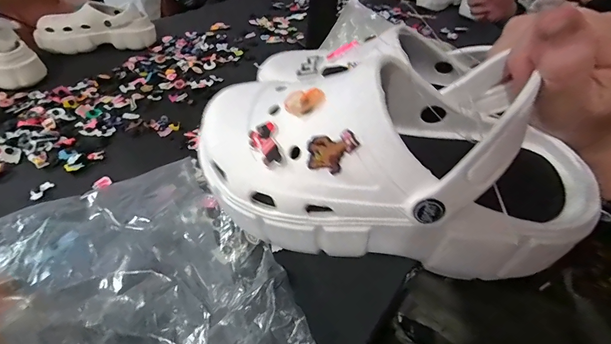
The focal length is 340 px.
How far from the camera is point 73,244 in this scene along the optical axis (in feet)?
0.851

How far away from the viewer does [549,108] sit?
203mm

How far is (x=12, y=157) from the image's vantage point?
0.512 m

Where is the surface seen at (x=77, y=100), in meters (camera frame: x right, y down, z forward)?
(-0.455, -0.143, 0.654)

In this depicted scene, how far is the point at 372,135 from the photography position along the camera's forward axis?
186 mm

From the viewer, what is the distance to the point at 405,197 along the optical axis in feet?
0.630

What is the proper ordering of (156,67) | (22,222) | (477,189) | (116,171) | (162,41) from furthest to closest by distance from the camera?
(162,41) → (156,67) → (116,171) → (22,222) → (477,189)

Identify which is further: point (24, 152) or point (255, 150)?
point (24, 152)

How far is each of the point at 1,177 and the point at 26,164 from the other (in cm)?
3.8

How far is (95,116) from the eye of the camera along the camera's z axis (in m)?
0.620

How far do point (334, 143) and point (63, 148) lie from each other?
54.0cm

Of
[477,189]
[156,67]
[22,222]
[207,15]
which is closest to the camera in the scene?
[477,189]

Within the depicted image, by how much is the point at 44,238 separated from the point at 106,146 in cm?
33.5

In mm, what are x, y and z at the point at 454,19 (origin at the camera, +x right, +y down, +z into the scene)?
(499, -512, 1194)

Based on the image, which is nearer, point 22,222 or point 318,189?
point 318,189

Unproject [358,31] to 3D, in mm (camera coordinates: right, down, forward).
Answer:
(95, -256, 632)

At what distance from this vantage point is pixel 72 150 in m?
0.537

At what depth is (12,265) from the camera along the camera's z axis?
239 mm

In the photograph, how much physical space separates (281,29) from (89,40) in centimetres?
51.7

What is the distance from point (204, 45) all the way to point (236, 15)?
1.259ft

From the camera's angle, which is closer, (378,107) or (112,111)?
(378,107)

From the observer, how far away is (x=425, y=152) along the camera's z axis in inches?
10.03

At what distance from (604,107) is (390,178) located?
0.118m
